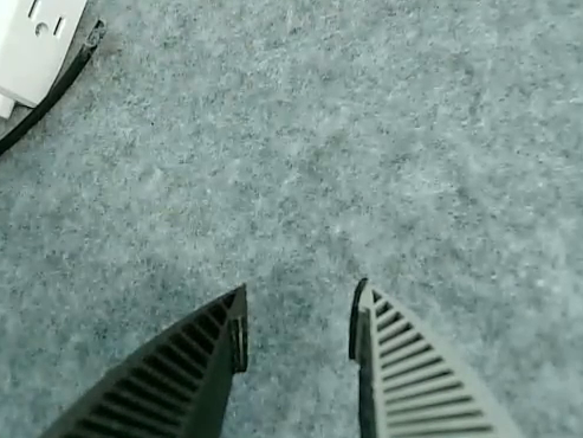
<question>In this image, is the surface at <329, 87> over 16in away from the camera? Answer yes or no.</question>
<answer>No.</answer>
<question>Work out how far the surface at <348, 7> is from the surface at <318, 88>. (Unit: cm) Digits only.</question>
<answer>3.0</answer>
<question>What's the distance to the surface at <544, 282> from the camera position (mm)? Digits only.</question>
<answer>139</answer>
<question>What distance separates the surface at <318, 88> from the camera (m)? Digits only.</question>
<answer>0.168</answer>
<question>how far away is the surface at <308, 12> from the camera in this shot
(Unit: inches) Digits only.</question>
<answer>7.0</answer>
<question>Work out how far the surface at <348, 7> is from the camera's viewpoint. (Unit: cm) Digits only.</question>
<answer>17.5</answer>
